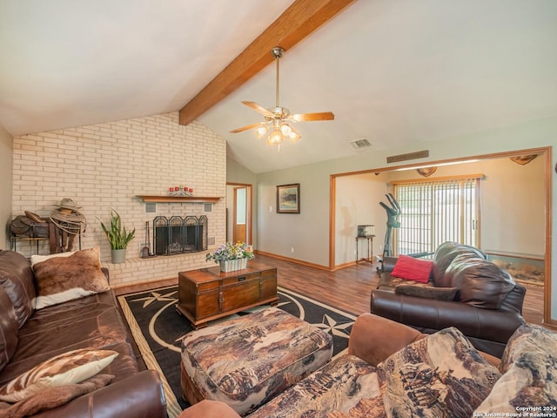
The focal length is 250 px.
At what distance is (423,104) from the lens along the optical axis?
10.5 feet

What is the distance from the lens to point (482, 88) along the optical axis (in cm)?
275

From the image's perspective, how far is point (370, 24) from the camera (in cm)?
236

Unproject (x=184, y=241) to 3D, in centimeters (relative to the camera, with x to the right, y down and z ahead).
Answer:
(-192, 67, 509)

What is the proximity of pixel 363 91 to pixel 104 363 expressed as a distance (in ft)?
11.9

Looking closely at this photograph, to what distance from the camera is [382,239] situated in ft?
22.5

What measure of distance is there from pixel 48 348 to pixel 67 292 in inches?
34.1

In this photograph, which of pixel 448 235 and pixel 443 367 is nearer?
pixel 443 367

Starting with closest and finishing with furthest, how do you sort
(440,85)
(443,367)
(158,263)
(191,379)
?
(443,367)
(191,379)
(440,85)
(158,263)

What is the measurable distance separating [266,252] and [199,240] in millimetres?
2369

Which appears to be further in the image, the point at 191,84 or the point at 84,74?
the point at 191,84

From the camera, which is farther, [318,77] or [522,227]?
[522,227]

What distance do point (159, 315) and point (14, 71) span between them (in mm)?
2711

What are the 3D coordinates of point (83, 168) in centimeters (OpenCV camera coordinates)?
(-325, -67, 412)

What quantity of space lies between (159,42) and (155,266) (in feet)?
11.8

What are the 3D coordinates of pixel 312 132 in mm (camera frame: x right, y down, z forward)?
(644, -1427, 4641)

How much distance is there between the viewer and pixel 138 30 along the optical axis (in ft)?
6.55

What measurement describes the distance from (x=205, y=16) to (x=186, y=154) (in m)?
3.34

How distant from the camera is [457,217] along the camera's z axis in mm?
5520

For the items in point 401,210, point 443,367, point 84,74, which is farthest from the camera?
point 401,210

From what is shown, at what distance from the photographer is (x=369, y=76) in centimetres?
298

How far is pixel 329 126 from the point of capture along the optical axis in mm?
4281

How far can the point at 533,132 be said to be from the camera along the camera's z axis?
116 inches
